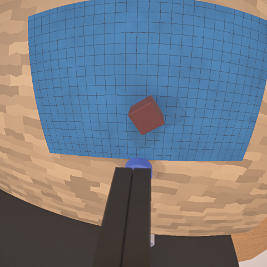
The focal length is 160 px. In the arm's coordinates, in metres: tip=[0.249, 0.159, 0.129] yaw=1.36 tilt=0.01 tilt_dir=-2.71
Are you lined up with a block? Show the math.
Block: at (146, 115)
Where the gripper would land: (142, 110)
Offset right in the picture: about 0.004 m
Offset up in the picture: about -0.006 m
Picture right, in the arm's axes = (cos(yaw), sin(yaw)) = (cos(1.36), sin(1.36)) = (0.209, 0.978)
Picture up, in the arm's axes = (-sin(yaw), cos(yaw)) = (-0.978, 0.209)
Move = offset right * picture right + offset up * picture up = 0.004 * (0.209, 0.978) + (-0.006) * (-0.978, 0.209) = (0.007, 0.003) m
Goal = tip + move = (0.249, 0.159) + (0.007, 0.003) = (0.256, 0.162) m
Distance to move = sqrt(0.007^2 + 0.003^2) = 0.008 m
Lined up (within 0.02 m)? 0.008 < 0.02, so yes
